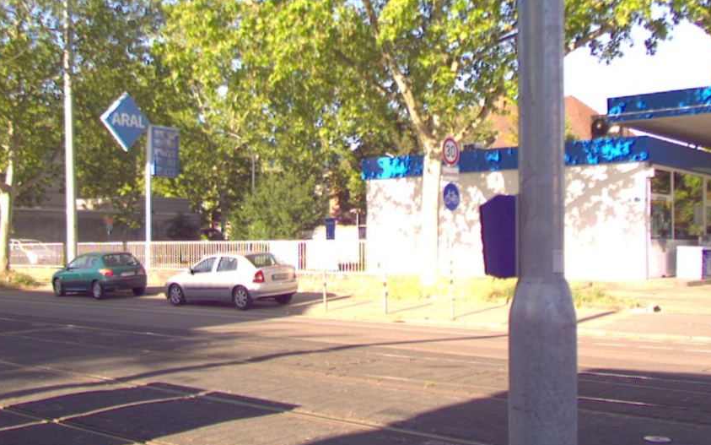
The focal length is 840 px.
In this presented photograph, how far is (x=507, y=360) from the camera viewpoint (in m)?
9.95

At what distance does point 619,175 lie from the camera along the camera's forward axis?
23570 mm

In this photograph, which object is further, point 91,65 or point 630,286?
point 91,65

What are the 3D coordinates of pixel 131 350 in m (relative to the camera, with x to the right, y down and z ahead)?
(-3.03, 1.68, 11.20)

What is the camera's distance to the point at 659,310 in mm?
17894

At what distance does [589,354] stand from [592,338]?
385 cm

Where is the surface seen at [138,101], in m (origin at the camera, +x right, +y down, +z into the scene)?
(-8.37, -4.51, 32.10)

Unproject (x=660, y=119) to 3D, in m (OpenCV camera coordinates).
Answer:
(8.10, -2.66, 22.87)

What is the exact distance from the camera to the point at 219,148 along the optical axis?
59.4 metres

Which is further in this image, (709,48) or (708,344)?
(709,48)

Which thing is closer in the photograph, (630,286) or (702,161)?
(630,286)

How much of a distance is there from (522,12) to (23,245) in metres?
44.3

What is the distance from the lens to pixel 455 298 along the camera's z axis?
20.6 meters

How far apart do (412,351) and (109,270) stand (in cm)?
1670

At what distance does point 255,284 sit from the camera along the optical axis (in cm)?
2097

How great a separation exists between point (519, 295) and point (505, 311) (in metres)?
1.11

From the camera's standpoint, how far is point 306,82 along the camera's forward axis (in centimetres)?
2253

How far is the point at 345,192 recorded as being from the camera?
70.3 m

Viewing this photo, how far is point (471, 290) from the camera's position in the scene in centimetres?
2055

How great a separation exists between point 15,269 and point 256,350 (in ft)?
94.2

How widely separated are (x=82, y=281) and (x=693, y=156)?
19.1 metres

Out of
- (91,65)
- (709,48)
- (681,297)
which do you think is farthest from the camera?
(709,48)

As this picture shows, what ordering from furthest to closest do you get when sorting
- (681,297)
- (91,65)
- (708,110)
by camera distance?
1. (91,65)
2. (708,110)
3. (681,297)
